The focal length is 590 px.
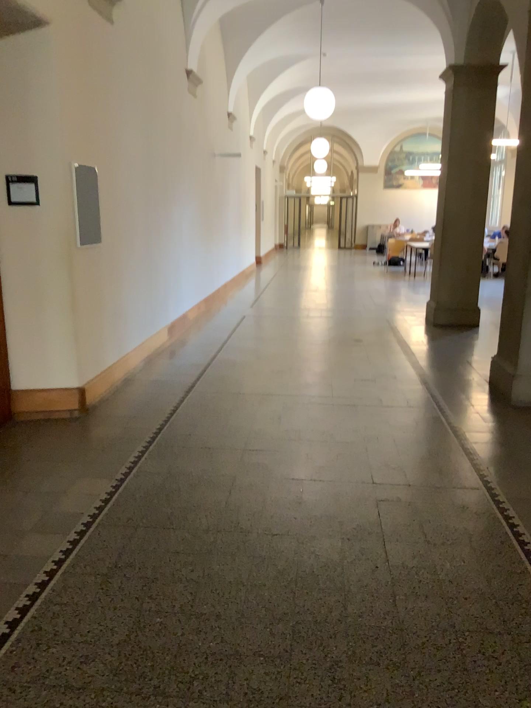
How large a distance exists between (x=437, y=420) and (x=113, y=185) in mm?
3247

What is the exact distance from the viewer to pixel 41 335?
431cm

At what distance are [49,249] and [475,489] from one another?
126 inches

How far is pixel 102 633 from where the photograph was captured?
2176 mm

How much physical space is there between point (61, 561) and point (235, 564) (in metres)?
0.77

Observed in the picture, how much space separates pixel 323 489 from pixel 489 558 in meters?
0.98

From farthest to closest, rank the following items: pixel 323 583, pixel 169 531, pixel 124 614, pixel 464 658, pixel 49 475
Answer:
pixel 49 475 > pixel 169 531 > pixel 323 583 > pixel 124 614 > pixel 464 658

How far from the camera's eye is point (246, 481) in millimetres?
3443

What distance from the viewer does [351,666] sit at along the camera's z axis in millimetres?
2031

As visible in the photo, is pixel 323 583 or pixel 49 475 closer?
pixel 323 583

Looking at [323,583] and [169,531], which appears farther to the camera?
[169,531]

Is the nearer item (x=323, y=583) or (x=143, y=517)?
(x=323, y=583)

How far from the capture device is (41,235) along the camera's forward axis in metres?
4.15

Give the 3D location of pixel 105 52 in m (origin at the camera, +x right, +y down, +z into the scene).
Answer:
(-1.27, -2.34, 4.68)

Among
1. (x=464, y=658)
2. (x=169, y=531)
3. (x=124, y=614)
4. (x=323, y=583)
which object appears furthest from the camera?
(x=169, y=531)

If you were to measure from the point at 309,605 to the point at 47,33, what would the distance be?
12.5 feet

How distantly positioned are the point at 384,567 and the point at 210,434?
72.2 inches

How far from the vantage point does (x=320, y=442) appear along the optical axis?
4031 mm

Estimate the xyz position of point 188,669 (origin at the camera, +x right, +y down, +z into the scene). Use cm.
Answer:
(-26, 110, 201)

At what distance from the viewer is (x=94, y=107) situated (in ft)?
15.2

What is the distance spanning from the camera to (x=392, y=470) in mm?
3600

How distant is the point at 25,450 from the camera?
12.5 ft

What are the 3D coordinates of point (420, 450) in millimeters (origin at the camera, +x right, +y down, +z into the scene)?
(1031, 691, 3893)
